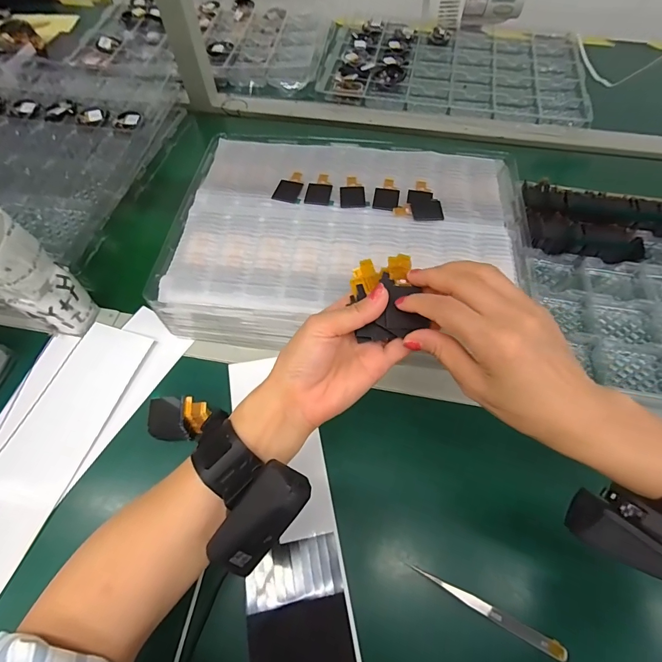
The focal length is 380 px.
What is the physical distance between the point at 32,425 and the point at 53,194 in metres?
0.320

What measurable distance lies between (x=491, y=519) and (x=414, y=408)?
188mm

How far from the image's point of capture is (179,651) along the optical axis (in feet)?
0.988

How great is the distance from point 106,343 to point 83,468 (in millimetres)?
147

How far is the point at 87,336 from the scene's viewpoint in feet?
1.427

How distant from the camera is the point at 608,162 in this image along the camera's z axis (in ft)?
5.634

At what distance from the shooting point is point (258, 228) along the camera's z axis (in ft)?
1.350

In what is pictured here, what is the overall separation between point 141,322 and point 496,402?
393 millimetres

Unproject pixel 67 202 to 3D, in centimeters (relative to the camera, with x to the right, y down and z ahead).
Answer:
(-35.4, -17.3, 51.1)

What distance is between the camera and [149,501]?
25.7 centimetres

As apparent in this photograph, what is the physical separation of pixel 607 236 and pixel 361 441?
45.8cm

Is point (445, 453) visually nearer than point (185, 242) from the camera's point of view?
No

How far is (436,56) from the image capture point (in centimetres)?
71.4

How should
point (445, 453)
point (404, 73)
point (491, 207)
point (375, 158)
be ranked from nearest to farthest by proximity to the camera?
point (491, 207)
point (375, 158)
point (445, 453)
point (404, 73)

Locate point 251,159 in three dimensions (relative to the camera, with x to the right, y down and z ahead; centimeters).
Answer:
(-9.7, -20.9, 46.4)

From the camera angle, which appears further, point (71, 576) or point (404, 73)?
point (404, 73)

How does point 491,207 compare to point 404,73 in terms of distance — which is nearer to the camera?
point 491,207

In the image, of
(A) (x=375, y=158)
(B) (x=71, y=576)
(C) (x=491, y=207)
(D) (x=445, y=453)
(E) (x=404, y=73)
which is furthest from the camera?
(E) (x=404, y=73)

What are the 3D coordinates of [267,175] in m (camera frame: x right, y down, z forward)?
(-0.074, -0.183, 0.446)

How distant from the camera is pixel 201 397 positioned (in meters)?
0.406

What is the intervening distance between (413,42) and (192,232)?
2.081 feet

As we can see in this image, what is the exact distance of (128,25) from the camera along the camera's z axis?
750mm

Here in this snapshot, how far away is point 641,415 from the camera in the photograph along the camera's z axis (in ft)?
0.725
